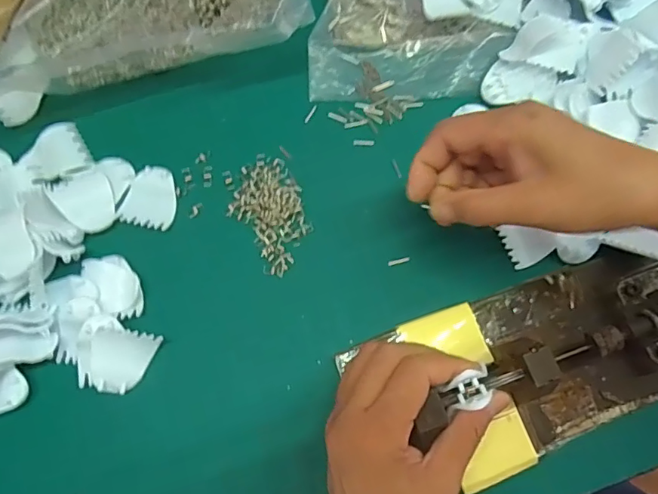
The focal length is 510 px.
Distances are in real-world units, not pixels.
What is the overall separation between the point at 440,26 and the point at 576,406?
0.969ft

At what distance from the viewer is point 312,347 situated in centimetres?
34.2

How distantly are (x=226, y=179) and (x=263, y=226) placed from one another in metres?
0.047

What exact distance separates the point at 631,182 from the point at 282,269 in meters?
0.215

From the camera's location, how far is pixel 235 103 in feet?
1.285

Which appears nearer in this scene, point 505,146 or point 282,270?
point 505,146

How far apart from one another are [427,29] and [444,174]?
156 mm

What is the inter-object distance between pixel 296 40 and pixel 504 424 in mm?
316

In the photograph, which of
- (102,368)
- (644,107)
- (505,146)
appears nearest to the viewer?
(505,146)

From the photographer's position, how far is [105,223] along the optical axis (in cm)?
36.1

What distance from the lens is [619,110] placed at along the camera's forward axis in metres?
0.361

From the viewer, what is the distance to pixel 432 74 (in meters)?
0.395

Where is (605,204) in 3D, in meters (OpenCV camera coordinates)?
(0.138, -0.021, 0.251)

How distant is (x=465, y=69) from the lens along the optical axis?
15.36 inches

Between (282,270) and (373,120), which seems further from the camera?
(373,120)

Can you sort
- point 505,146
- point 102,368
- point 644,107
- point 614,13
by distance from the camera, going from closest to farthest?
point 505,146, point 102,368, point 644,107, point 614,13

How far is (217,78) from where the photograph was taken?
1.308 feet

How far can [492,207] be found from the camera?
27.8cm

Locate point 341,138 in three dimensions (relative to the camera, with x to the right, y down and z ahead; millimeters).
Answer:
(9, -82, 384)

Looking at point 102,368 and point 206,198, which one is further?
point 206,198

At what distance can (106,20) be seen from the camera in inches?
15.14

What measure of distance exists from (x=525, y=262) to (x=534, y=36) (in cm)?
16.7

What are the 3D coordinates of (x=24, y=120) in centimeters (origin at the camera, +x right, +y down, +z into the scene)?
(-23.0, -9.6, 38.5)
